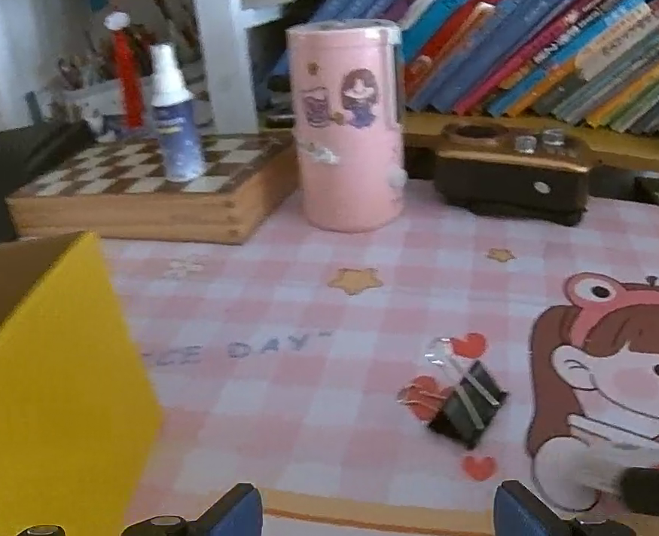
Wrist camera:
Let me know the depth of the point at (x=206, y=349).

346 millimetres

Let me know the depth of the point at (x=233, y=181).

454 millimetres

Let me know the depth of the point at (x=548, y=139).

452 millimetres

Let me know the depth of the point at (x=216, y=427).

287 millimetres

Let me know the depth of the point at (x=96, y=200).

482 millimetres

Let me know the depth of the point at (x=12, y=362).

177 millimetres

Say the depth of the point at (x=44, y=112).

783 millimetres

